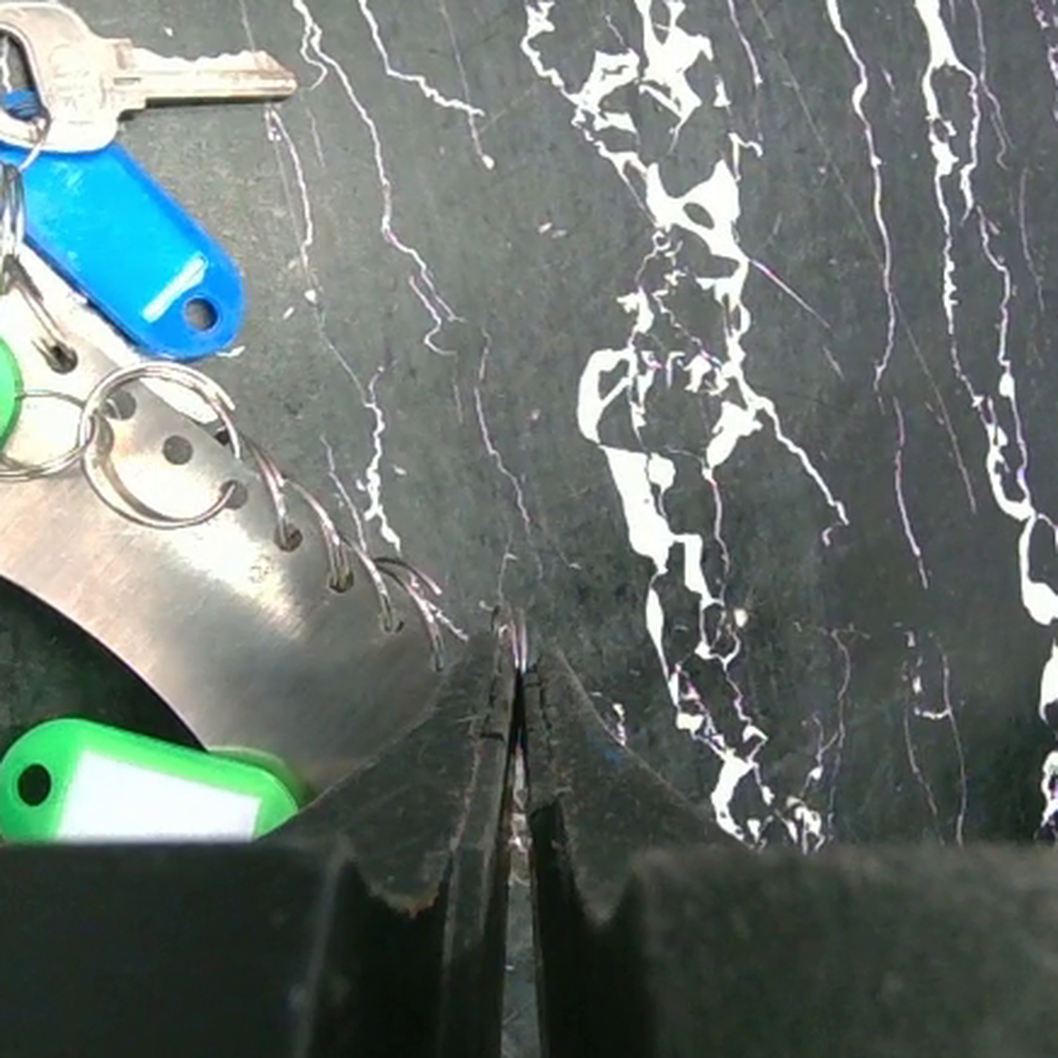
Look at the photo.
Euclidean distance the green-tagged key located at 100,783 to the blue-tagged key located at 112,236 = 3 in
